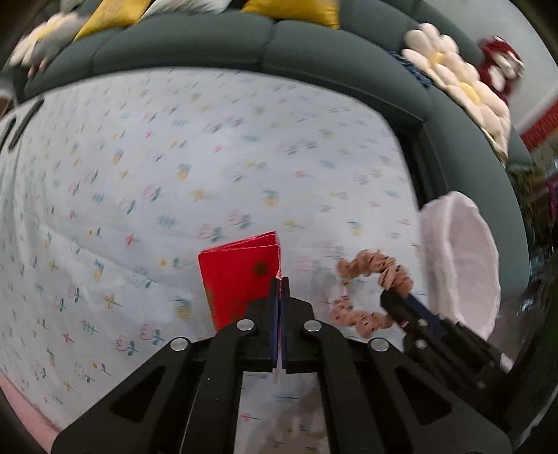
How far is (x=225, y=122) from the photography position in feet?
0.80

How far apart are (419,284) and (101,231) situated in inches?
14.23

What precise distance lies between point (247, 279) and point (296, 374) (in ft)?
0.35

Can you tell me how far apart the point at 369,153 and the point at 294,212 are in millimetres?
159

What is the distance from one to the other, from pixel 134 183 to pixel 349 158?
262 millimetres

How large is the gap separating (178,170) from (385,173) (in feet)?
0.87

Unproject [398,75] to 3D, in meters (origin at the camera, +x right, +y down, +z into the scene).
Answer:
(0.460, -0.587, 0.587)

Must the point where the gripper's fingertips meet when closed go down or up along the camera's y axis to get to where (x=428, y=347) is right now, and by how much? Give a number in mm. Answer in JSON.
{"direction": "down", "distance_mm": 32}

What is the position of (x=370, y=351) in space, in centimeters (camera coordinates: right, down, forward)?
(3.2, 4.4, 6.2)

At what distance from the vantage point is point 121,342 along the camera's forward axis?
0.13m

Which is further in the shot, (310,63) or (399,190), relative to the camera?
(310,63)

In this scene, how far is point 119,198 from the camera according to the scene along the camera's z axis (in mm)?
178

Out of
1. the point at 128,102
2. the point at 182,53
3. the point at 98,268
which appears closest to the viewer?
the point at 98,268

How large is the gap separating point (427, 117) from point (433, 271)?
0.77 meters

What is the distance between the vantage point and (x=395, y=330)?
0.19 m

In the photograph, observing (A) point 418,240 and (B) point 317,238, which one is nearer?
(B) point 317,238

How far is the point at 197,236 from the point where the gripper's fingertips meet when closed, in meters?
0.10

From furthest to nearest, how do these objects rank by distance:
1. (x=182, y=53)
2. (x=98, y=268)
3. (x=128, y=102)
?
(x=182, y=53), (x=128, y=102), (x=98, y=268)

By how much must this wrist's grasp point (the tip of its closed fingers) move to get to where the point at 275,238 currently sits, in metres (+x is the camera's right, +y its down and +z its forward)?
(-0.003, -0.027, 0.009)

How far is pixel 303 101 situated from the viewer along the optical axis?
29.2 centimetres

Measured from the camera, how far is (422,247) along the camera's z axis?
0.782 feet

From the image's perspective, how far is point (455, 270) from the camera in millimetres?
350

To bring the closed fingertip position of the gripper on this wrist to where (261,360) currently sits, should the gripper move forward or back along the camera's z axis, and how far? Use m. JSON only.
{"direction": "back", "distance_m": 0.065}

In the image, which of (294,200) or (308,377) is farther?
(294,200)

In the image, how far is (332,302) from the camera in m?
0.19

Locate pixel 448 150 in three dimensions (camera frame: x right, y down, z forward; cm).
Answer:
(59.3, -26.6, 54.8)

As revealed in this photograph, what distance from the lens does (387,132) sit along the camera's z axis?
0.32 m
